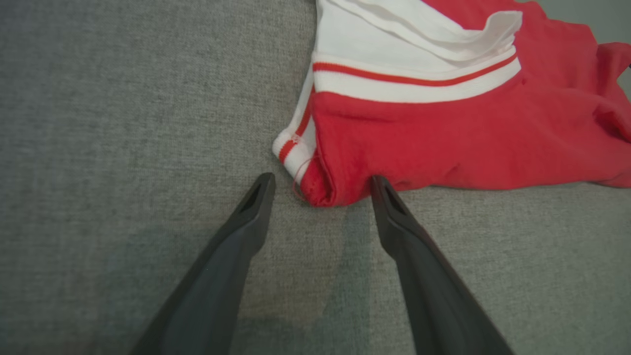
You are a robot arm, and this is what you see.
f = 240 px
Of the two, the spot at pixel [113, 265] and the spot at pixel [560, 37], which one is farther back?
A. the spot at pixel [560, 37]
B. the spot at pixel [113, 265]
Answer: A.
Who is nearer to the camera, the spot at pixel [414, 18] or the spot at pixel [127, 143]?
A. the spot at pixel [414, 18]
B. the spot at pixel [127, 143]
Answer: B.
How long would a straight line from the spot at pixel [113, 265] to the spot at pixel [414, 18] be?
A. 0.148 m
B. 0.706 m
C. 0.420 m
D. 0.249 m
Answer: A.
The spot at pixel [157, 268]: less than 0.1 m from camera?
A. No
B. Yes
Answer: B.
Is the spot at pixel [364, 290] at less than 0.15 m from the camera?
A. Yes
B. No
Answer: A.
Depth reading at the spot at pixel [135, 187]?
A. 0.075 m
B. 0.150 m
Answer: A.
